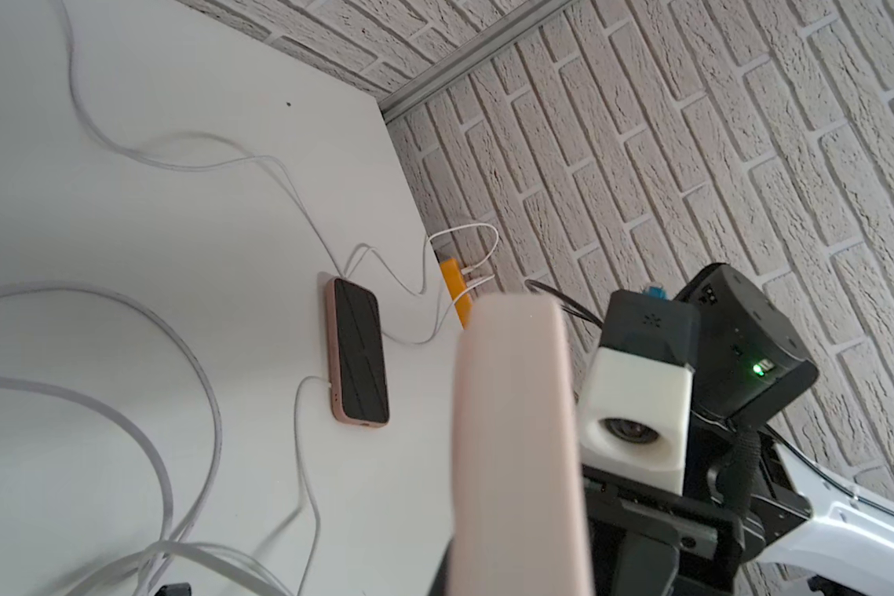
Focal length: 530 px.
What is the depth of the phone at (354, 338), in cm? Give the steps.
Real span ≈ 14.3 cm
Edge pixels: (350, 282), (361, 424)
Apparent span = √((361 − 350)² + (424 − 282)²) = 142 px
Depth = focal length × real span / apparent span = 530 × 14.3 / 142 = 53.4 cm
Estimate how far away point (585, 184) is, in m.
0.811
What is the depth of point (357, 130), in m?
0.763
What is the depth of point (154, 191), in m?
0.428
